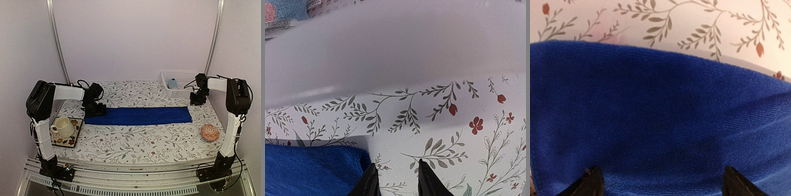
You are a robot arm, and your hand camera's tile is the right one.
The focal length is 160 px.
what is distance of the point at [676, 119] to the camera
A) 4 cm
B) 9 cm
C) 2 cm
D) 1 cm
B
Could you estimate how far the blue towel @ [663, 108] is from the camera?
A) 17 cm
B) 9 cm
B
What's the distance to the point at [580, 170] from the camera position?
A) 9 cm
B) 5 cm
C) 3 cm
A
